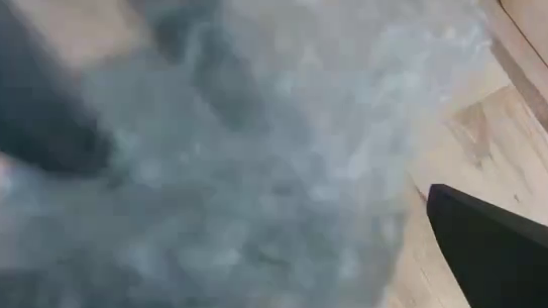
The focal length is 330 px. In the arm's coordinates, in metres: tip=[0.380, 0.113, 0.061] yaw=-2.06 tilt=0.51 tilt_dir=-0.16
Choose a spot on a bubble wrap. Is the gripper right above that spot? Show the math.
Bubble wrap: pixel (255, 179)
Going straight down, the gripper lands at: (331, 191)
Gap right in the picture ≈ -0.038 m
Gap up in the picture ≈ 0.006 m
Picture right, in the arm's axes = (cos(yaw), sin(yaw)) = (cos(-2.06), sin(-2.06)) = (-0.470, -0.883)
Picture up, in the arm's axes = (-sin(yaw), cos(yaw)) = (0.883, -0.470)
Move = gap right × picture right + gap up × picture up = -0.038 × (-0.470, -0.883) + 0.006 × (0.883, -0.470) = (0.023, 0.031) m
New position = tip + move = (0.380, 0.113) + (0.023, 0.031) = (0.403, 0.144) m
Length of the move = √(0.023² + 0.031²) = 0.039 m
Lined up (within 0.02 m)? 0.039 ≥ 0.02, so no
